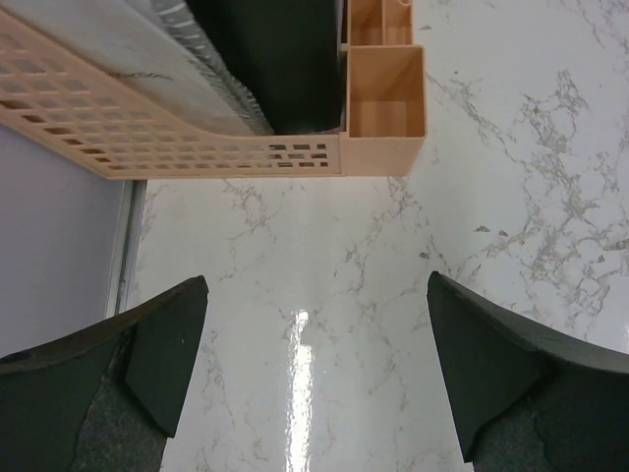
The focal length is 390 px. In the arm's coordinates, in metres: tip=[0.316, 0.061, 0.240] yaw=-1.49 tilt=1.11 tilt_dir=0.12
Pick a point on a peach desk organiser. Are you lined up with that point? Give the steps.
Peach desk organiser: at (62, 102)
Going straight down, the gripper lands at: (339, 310)
Gap right in the image ≈ -0.179 m
Gap up in the image ≈ 0.134 m
Image right, in the arm's axes = (cos(yaw), sin(yaw)) = (cos(-1.49), sin(-1.49)) = (0.081, -0.997)
Image up, in the arm's axes = (-sin(yaw), cos(yaw)) = (0.997, 0.081)
Move = gap right × image right + gap up × image up = -0.179 × (0.081, -0.997) + 0.134 × (0.997, 0.081) = (0.119, 0.189) m
Goal = tip + move = (0.316, 0.061) + (0.119, 0.189) = (0.435, 0.250) m
Distance to move = √(0.119² + 0.189²) = 0.223 m
Lined up (within 0.02 m)? 0.223 ≥ 0.02, so no
